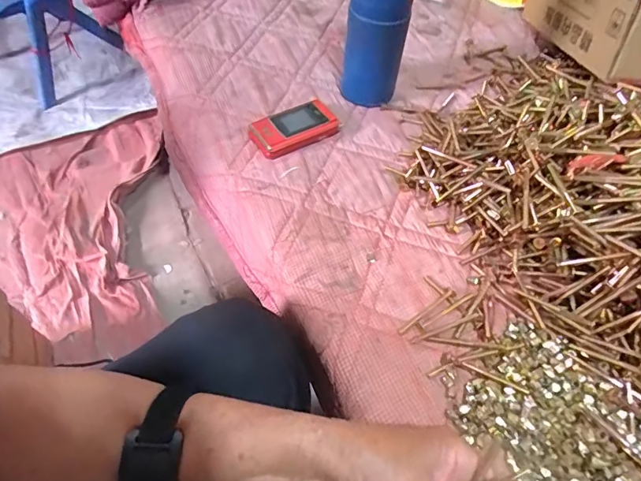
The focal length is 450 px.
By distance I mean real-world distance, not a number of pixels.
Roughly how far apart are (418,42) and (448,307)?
0.470 m

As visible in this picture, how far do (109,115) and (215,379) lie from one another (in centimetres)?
104.5

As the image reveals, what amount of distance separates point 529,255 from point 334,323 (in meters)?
0.209

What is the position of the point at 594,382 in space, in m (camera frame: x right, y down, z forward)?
(0.225, 0.117, 0.369)

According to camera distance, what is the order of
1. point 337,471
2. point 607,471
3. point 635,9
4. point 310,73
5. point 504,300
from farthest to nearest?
point 310,73, point 635,9, point 504,300, point 607,471, point 337,471

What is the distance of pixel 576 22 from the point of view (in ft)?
2.032

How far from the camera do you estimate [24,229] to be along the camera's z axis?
96.0 cm

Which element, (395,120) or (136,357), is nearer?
(136,357)

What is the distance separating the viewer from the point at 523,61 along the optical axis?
662 mm

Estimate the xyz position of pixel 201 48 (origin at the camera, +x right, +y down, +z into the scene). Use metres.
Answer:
(-0.169, -0.273, 0.638)

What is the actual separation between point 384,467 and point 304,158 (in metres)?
0.353

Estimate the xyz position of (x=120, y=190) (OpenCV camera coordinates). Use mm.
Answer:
(-480, -120, 1076)

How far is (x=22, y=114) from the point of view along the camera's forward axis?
1.126m

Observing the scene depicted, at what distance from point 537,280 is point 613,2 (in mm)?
355

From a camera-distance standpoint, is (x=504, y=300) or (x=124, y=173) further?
(x=124, y=173)

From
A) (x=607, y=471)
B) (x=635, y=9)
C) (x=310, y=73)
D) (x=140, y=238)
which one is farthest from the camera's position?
(x=140, y=238)

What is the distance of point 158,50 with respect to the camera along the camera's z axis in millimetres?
644

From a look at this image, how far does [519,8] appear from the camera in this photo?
2.488 ft

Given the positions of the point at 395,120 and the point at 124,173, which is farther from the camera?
the point at 124,173

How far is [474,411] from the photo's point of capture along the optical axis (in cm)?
36.1

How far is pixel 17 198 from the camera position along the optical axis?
3.334 feet

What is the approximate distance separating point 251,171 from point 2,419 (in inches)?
12.78

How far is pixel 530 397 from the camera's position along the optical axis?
0.364 metres
